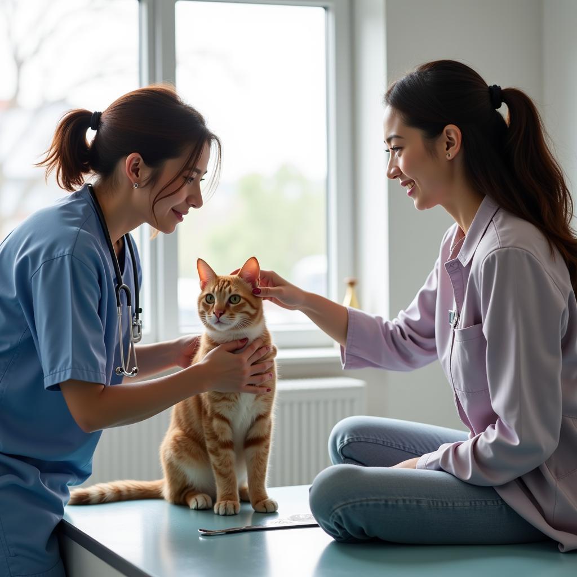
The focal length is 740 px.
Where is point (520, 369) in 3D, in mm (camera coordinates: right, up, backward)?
(446, -155, -1419)

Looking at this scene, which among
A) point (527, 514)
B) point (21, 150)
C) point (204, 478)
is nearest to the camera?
point (527, 514)

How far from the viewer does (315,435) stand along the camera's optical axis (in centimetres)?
309

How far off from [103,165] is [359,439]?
0.91 metres

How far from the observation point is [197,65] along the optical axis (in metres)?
3.32

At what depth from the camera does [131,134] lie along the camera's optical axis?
162 centimetres

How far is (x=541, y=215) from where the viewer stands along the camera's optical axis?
1.57 m

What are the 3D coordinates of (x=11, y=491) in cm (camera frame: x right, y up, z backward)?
(-57, -42, -153)

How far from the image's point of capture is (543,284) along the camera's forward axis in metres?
1.44

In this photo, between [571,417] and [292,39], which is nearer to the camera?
[571,417]

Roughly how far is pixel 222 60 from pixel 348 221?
94 cm

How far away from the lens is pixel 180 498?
1.87 meters

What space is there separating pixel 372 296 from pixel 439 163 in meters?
1.66

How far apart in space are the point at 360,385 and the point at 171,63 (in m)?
1.60

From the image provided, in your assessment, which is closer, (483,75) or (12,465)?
(12,465)

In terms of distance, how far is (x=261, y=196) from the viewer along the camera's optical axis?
3449mm

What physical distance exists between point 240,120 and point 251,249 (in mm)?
596

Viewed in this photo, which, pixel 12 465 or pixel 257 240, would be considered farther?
pixel 257 240

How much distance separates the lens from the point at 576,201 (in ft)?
10.2

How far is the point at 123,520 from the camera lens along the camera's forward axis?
5.75 feet

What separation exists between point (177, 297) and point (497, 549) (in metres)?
2.03

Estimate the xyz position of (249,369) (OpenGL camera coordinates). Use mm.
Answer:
(-87, -181, -1650)

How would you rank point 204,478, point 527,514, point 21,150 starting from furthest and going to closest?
point 21,150
point 204,478
point 527,514
